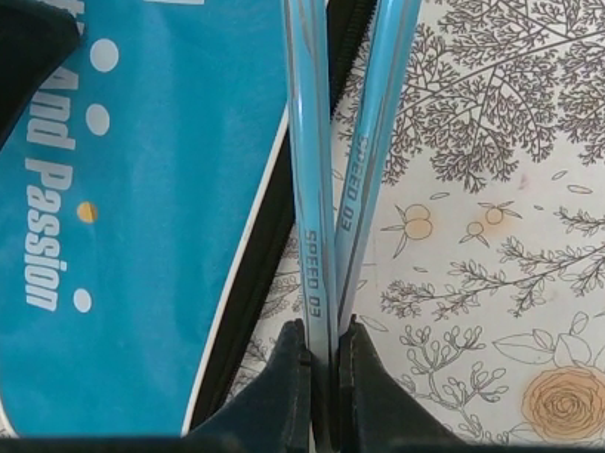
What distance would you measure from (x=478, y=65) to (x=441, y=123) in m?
0.024

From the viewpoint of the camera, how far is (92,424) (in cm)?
26.7

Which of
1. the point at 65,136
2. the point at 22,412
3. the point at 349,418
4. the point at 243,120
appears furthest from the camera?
the point at 22,412

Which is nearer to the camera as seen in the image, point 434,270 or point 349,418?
point 349,418

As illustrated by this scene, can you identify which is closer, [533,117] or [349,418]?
[349,418]

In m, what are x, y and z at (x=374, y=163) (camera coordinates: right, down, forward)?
(0.015, -0.013, 0.120)

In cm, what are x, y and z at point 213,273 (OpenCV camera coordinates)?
(-3.5, 1.8, 23.0)

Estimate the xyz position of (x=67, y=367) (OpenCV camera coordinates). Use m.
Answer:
(-0.106, 0.064, 0.263)

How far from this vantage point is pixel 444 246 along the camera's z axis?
23.4 centimetres

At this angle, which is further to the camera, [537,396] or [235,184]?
[537,396]

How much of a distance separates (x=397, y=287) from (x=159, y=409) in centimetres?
11.6

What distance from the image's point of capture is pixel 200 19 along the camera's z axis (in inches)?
8.23

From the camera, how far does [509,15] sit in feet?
0.672

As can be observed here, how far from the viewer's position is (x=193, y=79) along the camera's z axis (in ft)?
0.700

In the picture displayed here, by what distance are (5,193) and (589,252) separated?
0.783ft

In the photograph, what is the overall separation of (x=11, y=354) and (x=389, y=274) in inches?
7.02

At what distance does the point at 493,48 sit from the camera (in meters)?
0.209

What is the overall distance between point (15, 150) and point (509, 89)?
0.635ft

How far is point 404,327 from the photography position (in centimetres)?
24.9

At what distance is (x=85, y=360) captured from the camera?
260 mm

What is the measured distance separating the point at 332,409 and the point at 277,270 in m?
0.128

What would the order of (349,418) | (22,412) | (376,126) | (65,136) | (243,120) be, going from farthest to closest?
(22,412), (65,136), (243,120), (376,126), (349,418)

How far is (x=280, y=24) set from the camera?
201 millimetres
